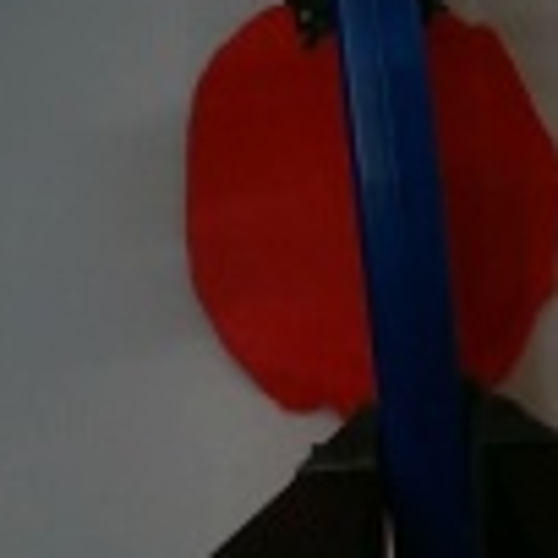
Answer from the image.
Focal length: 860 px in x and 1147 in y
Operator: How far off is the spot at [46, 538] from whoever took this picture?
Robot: 199mm
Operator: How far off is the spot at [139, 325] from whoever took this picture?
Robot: 215mm
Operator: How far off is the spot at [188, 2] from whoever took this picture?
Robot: 248mm
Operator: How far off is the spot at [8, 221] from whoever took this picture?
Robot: 226mm
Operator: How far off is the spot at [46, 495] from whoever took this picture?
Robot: 203mm
